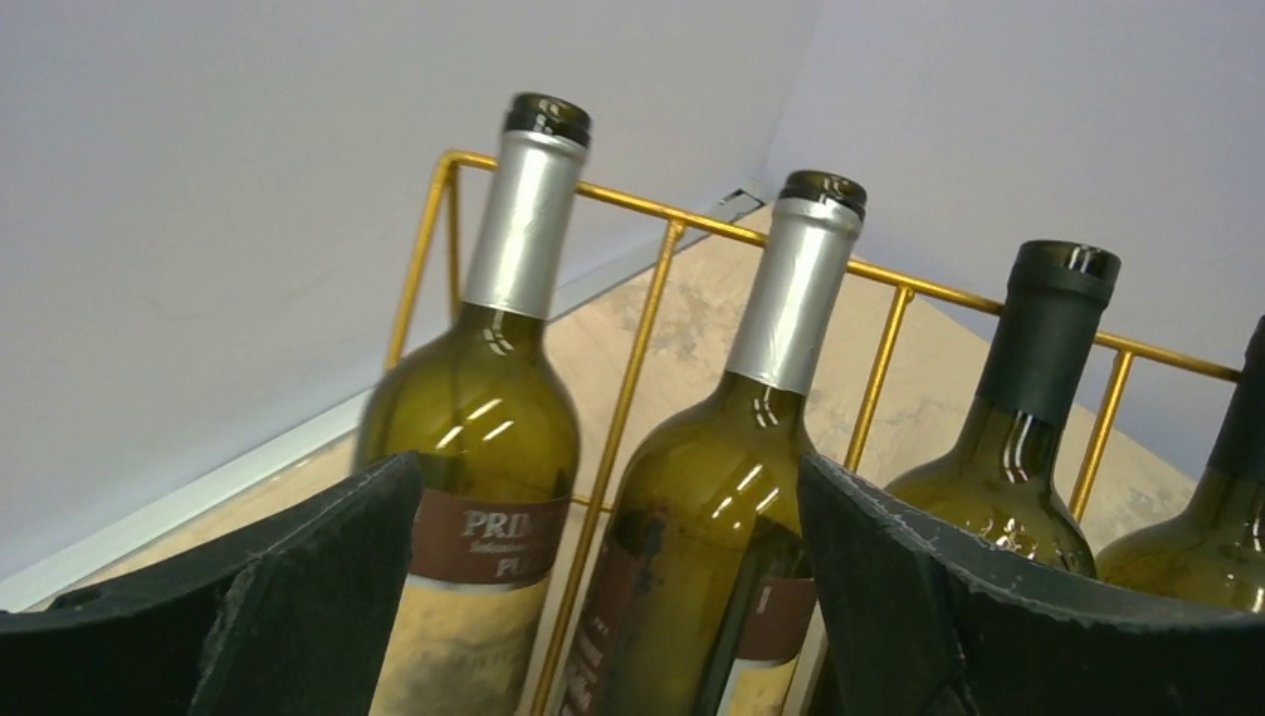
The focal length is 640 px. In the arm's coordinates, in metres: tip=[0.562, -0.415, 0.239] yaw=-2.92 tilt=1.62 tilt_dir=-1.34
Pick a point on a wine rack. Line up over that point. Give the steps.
Wine rack: pixel (657, 299)
Spot straight below the gripper: (574, 620)
Offset right in the picture ≈ 0.017 m
Offset up in the picture ≈ 0.088 m
Picture right, in the arm's axes = (cos(yaw), sin(yaw)) = (cos(-2.92), sin(-2.92)) = (-0.976, -0.220)
Picture up, in the arm's axes = (-sin(yaw), cos(yaw)) = (0.220, -0.976)
Move = offset right × picture right + offset up × picture up = 0.017 × (-0.976, -0.220) + 0.088 × (0.220, -0.976) = (0.003, -0.090) m
New position = tip + move = (0.562, -0.415) + (0.003, -0.090) = (0.565, -0.505) m
Length of the move = √(0.003² + (-0.090)²) = 0.090 m
Lined up to begin with (within 0.02 m)? 0.090 ≥ 0.02, so no
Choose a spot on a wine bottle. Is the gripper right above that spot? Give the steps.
Wine bottle: pixel (470, 433)
Spot straight below the gripper: (574, 620)
Offset right in the picture ≈ -0.037 m
Offset up in the picture ≈ 0.030 m
Picture right, in the arm's axes = (cos(yaw), sin(yaw)) = (cos(-2.92), sin(-2.92)) = (-0.976, -0.220)
Picture up, in the arm's axes = (-sin(yaw), cos(yaw)) = (0.220, -0.976)
Move = offset right × picture right + offset up × picture up = -0.037 × (-0.976, -0.220) + 0.030 × (0.220, -0.976) = (0.043, -0.021) m
New position = tip + move = (0.562, -0.415) + (0.043, -0.021) = (0.605, -0.436) m
Length of the move = √(0.043² + (-0.021)²) = 0.048 m
Lined up (within 0.02 m)? 0.048 ≥ 0.02, so no
